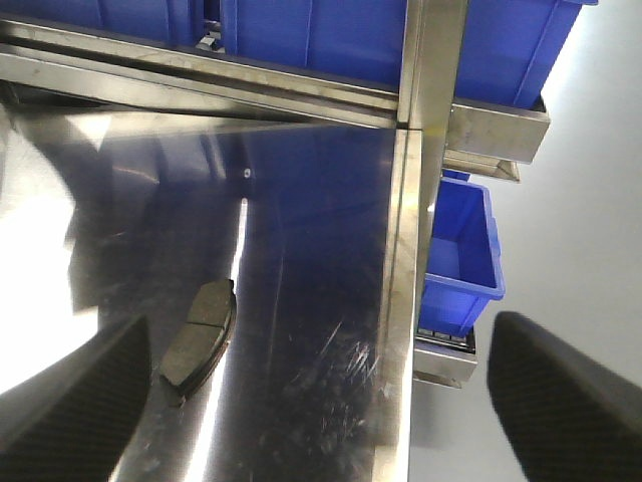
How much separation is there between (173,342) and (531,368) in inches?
12.70

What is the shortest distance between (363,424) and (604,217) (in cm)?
172.6

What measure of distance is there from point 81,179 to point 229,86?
0.23 metres

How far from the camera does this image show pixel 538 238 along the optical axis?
167.1cm

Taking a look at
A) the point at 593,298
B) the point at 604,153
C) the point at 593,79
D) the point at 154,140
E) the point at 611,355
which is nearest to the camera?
the point at 154,140

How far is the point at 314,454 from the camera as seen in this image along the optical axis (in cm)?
32.5

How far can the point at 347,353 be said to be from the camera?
0.38 metres

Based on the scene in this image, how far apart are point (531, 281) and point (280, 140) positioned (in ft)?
3.85

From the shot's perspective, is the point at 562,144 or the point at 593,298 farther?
the point at 562,144

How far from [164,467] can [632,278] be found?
5.297ft

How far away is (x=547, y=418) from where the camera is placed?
0.309 ft

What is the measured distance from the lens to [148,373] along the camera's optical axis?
119mm

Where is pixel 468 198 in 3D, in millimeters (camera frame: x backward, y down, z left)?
(-1255, -65, -380)

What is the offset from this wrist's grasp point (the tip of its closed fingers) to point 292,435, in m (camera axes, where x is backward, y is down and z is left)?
(-0.214, 0.113, 0.018)

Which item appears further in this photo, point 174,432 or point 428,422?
point 428,422

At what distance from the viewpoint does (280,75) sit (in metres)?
0.67

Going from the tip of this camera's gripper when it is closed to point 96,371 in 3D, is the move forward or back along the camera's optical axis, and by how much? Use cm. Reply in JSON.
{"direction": "back", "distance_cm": 2.8}

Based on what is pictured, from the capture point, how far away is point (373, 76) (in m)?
0.69

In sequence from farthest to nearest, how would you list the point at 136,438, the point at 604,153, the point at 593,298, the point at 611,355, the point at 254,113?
1. the point at 604,153
2. the point at 593,298
3. the point at 611,355
4. the point at 254,113
5. the point at 136,438

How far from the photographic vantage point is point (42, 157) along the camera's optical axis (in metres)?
0.60

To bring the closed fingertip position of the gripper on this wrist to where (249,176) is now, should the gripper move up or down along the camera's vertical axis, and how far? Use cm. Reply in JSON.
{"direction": "up", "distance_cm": 8.5}

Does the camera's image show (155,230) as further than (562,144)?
No

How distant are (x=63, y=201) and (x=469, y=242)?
95.4cm

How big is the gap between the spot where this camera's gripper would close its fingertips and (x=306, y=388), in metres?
0.26

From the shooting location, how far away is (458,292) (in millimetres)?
1000

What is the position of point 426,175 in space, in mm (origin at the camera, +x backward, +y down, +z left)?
(-665, -65, -145)

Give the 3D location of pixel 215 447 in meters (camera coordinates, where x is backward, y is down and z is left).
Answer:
(-0.329, 0.148, 0.069)
